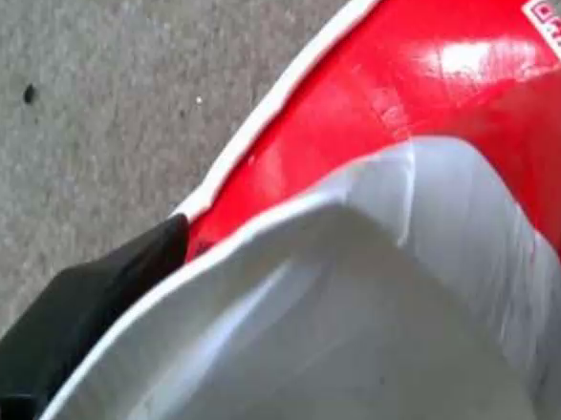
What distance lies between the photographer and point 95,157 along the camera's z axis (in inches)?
6.58

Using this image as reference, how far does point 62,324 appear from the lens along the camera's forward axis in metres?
0.088

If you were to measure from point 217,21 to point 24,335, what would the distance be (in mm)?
101

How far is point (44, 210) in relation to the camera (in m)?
0.169

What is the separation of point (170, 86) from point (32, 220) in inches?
2.25

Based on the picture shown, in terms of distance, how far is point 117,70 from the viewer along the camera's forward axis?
17.1cm

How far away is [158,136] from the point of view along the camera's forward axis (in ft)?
0.528

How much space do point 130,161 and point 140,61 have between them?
2.7cm

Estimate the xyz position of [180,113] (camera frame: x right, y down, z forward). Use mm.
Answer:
(-32, -24, 160)

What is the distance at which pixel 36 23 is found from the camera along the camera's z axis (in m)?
0.186

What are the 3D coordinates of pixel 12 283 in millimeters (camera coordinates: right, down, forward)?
(-86, 18, 168)

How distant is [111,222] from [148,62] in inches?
1.67

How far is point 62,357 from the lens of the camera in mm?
80

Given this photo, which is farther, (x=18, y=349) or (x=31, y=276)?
(x=31, y=276)

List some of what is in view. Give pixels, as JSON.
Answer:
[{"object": "crushed red-and-white paper cup", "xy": [466, 73]}]

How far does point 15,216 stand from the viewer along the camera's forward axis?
0.172 metres
